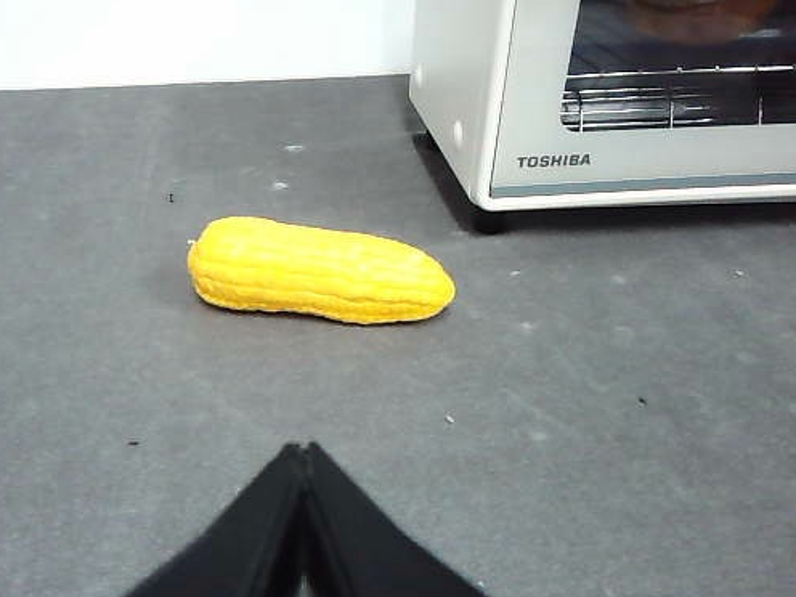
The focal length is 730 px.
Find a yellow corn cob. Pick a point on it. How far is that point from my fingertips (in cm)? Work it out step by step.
Where the fingertips would meet: pixel (306, 495), depth ≈ 12.3 cm
Yellow corn cob: pixel (251, 263), depth ≈ 35.7 cm
Forward = object depth - fingertip depth = 35.7 - 12.3 = 23.4 cm
Right of the fingertips ≈ -2.6 cm
Down from the fingertips ≈ -5.7 cm
Straight-line distance = √(forward² + right² + down²) = √(23.4² + (-2.6)² + (-5.7)²) = 24.2 cm
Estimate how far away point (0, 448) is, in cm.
29.9
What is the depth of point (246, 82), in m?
0.724
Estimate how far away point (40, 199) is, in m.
0.504
